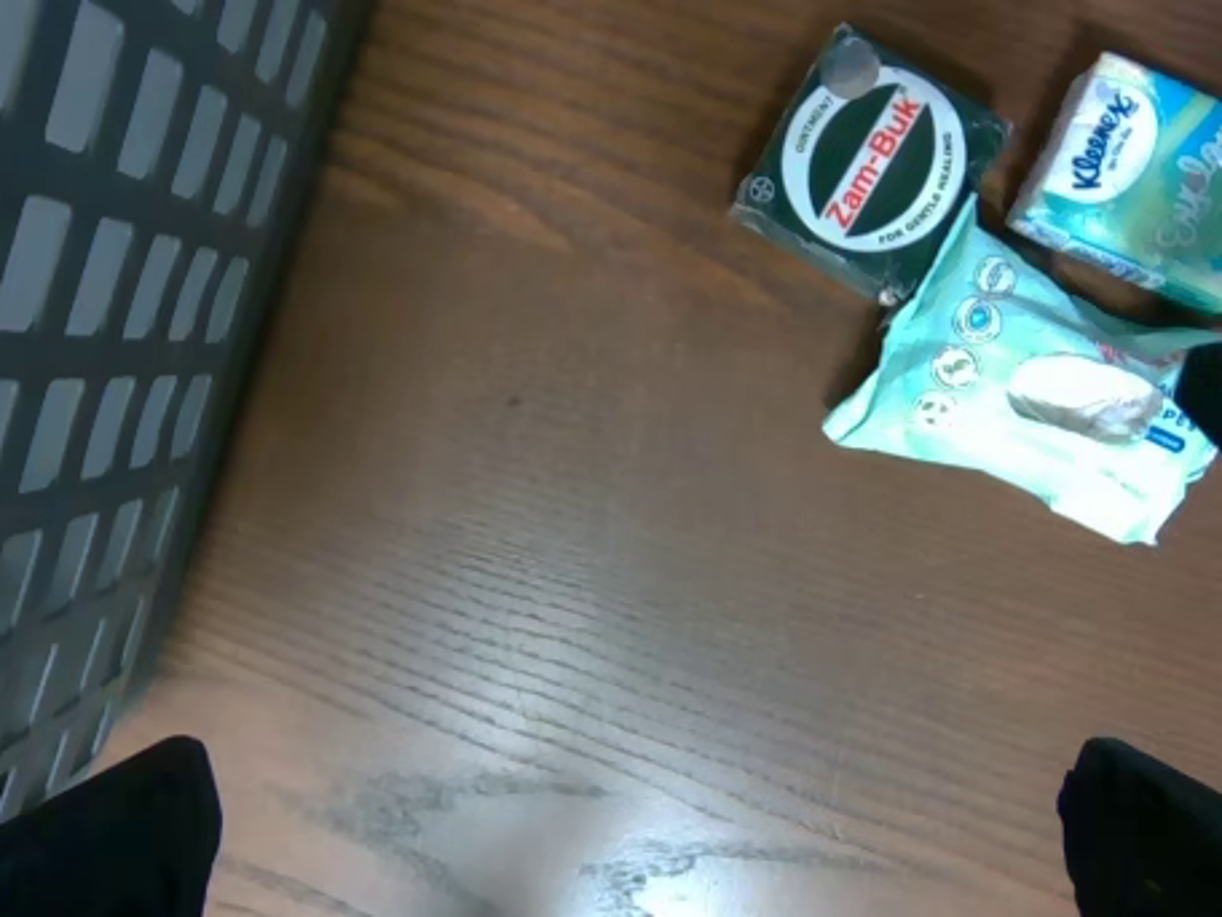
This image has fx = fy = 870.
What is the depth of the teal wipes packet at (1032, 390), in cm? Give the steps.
Actual span ≈ 10.3 cm
Edges: (897, 318), (1199, 479)
Span in pixels = √((1199 − 897)² + (479 − 318)²) = 342 px
Distance = focal length × actual span / span in pixels = 870 × 10.3 / 342 = 26.2 cm
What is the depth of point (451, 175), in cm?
29.7
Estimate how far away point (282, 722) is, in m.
0.318
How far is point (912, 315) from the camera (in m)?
0.274
